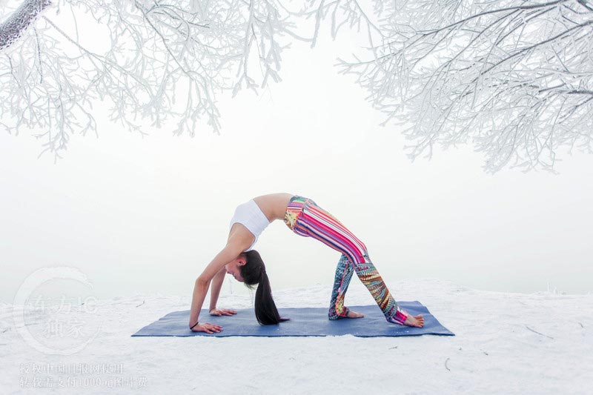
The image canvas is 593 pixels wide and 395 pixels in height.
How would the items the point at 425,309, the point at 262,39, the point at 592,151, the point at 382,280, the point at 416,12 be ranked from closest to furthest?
the point at 262,39, the point at 382,280, the point at 425,309, the point at 416,12, the point at 592,151

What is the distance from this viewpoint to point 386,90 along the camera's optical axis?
3.04 m

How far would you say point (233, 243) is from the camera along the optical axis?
235 centimetres

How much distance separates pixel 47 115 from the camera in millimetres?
3951

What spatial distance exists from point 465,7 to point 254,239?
3373 mm

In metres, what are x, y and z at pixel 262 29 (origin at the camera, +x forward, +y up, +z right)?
(1.96, 0.90, -0.18)

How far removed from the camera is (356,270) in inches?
95.7

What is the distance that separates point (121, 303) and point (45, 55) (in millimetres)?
2840

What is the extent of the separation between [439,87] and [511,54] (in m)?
0.60

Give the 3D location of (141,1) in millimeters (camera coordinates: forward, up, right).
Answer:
(3086, 1653, -1305)

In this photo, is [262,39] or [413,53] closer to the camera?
[262,39]

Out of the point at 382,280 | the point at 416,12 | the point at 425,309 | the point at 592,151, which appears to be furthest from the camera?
the point at 592,151

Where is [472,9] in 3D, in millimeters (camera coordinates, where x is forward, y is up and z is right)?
(3762, 1938, 1812)

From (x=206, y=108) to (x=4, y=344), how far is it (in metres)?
2.16

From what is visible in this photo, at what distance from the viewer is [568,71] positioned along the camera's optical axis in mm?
3137

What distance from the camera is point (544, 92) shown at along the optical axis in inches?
142

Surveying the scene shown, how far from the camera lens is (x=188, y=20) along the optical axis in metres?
3.23

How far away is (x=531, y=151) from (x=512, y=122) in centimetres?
60

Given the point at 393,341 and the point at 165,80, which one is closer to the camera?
the point at 393,341

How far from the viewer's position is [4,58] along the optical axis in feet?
13.0

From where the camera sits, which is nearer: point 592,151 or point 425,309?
point 425,309

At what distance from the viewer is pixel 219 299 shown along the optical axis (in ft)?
13.6

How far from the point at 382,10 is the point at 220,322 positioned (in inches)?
140
